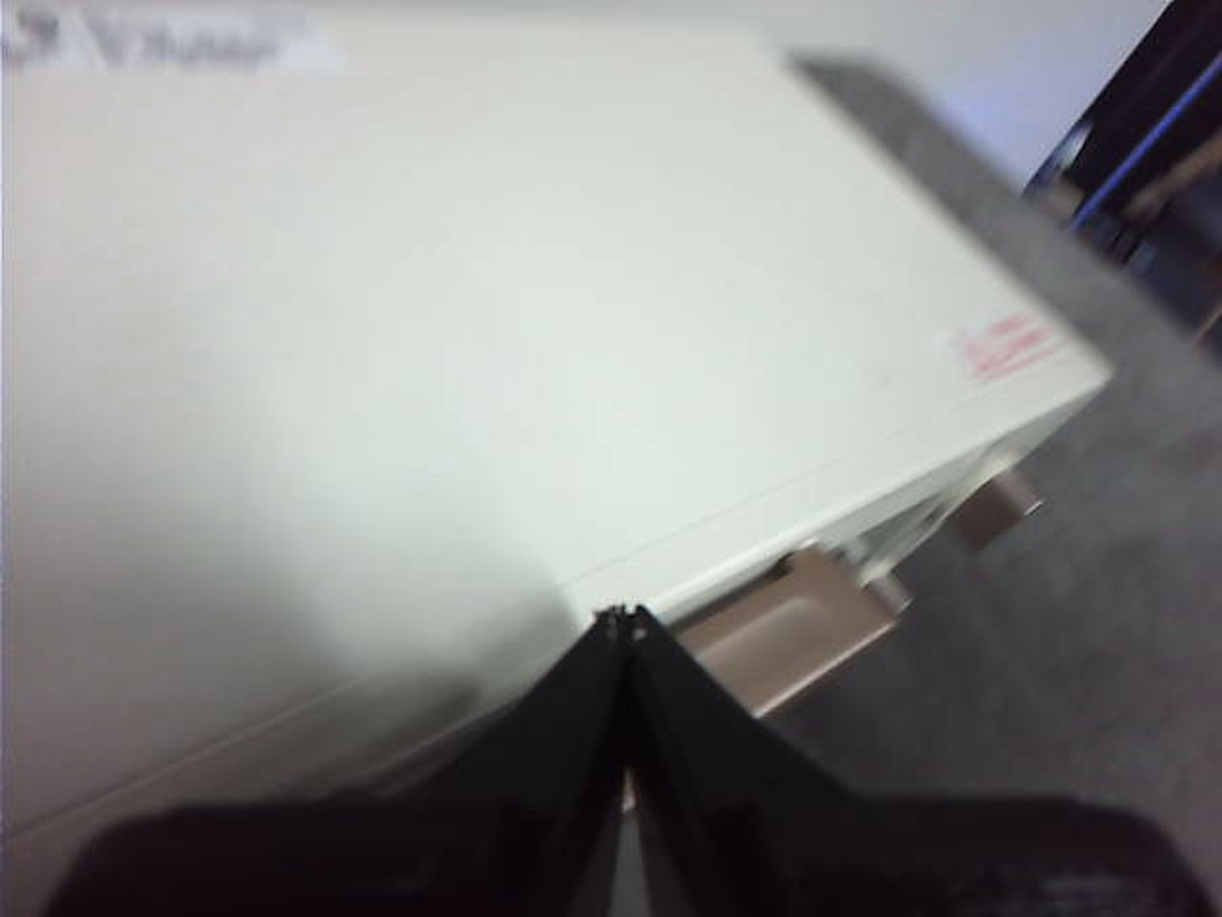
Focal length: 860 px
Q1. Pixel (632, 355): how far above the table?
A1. It's 0.0 in up.

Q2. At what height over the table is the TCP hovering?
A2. The drop is 1.4 in.

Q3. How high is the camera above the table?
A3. It's 5.7 in up.

